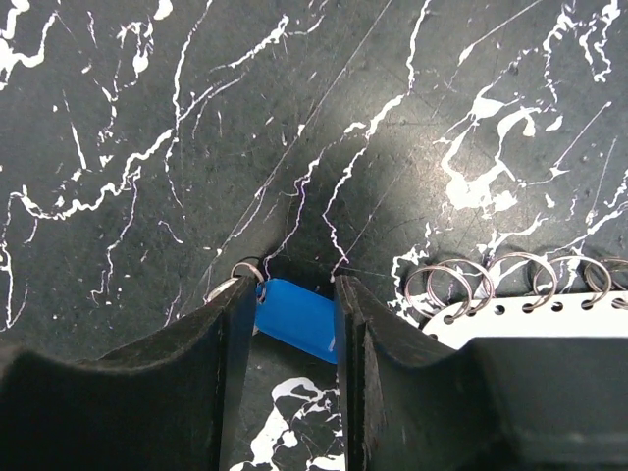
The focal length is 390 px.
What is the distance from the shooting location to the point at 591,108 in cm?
13.0

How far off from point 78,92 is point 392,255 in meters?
0.143

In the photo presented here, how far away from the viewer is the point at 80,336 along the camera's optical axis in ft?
0.580

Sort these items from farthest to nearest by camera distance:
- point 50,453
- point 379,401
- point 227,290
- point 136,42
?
point 136,42 > point 227,290 > point 379,401 > point 50,453

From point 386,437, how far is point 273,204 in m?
0.100

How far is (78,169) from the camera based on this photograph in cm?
16.2

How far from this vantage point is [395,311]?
15.2 cm

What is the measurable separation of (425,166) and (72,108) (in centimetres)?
14.4

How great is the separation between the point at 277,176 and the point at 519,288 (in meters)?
0.101

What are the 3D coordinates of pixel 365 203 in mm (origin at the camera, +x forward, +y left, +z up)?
(147, -19, 13)

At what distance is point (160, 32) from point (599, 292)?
0.622 feet

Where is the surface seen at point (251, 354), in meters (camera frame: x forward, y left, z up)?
(0.165, 0.027, -0.050)

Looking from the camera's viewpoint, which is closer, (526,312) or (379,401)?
(379,401)

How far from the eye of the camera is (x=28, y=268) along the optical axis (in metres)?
0.175

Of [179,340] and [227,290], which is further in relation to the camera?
[227,290]

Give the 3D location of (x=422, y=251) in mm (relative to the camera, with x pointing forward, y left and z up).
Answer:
(147, -41, -5)

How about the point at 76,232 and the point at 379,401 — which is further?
the point at 76,232

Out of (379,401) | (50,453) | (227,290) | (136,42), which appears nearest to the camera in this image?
(50,453)

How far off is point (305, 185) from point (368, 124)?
1.29 inches

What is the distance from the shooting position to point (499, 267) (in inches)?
5.66

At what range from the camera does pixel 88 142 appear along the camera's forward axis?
0.159 meters

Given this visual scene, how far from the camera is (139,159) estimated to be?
15.7cm

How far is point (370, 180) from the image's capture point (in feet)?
0.477
